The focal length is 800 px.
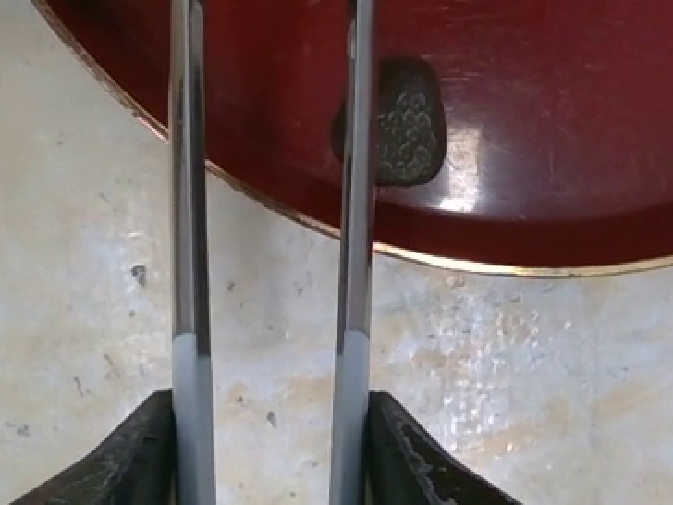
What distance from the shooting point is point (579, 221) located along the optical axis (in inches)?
8.76

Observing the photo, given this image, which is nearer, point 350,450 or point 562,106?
point 350,450

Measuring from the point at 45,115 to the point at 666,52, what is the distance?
0.167 metres

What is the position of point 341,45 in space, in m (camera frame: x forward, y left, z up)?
(0.213, -0.001, 0.054)

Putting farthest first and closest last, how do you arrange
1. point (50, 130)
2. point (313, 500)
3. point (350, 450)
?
point (313, 500), point (50, 130), point (350, 450)

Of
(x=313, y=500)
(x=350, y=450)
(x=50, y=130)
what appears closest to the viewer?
(x=350, y=450)

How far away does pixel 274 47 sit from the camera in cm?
21.1

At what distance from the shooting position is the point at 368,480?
0.435 ft

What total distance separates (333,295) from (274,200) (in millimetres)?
44

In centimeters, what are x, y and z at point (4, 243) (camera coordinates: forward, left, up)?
(21.8, 9.2, 0.3)

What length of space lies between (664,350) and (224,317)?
0.129 m

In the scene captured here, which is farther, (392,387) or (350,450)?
(392,387)

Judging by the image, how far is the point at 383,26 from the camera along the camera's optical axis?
0.213 m

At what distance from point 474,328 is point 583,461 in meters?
0.055

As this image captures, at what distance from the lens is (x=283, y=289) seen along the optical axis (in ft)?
0.742

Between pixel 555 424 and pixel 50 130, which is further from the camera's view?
pixel 555 424

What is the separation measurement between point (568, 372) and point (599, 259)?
4.6cm

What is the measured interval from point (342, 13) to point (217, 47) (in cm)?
3.4

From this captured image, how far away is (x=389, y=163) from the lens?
20.2 centimetres

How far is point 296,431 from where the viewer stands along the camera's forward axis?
23.3 cm

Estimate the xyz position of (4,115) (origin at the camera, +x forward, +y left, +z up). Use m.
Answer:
(0.213, 0.090, 0.037)

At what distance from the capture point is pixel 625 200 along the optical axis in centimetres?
22.4

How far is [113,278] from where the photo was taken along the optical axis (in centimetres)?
22.2
